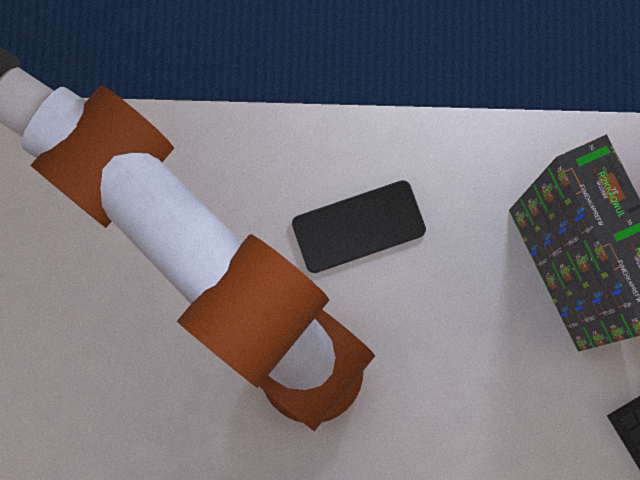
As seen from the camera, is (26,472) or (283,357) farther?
(26,472)

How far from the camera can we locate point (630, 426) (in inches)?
54.04

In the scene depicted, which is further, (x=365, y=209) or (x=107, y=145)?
(x=365, y=209)

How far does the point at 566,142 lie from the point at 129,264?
57.7 centimetres

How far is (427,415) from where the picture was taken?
1.392m

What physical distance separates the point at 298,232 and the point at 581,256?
0.374 meters

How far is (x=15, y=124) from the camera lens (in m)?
1.091

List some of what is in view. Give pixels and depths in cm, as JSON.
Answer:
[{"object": "phone", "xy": [358, 226], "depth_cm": 142.1}]

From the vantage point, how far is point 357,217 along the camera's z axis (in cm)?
142.2

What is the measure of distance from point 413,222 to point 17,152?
1.682 ft

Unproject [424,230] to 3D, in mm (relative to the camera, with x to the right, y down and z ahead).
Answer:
(131, -12, 1420)

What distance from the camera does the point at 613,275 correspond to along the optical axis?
1126 mm

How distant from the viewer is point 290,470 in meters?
1.382

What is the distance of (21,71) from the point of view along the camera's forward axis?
3.615ft

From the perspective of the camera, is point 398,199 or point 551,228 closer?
point 551,228

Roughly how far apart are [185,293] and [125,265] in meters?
0.409

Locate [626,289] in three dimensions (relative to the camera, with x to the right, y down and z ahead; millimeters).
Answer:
(303, 49, 1116)

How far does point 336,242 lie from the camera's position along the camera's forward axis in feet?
4.650
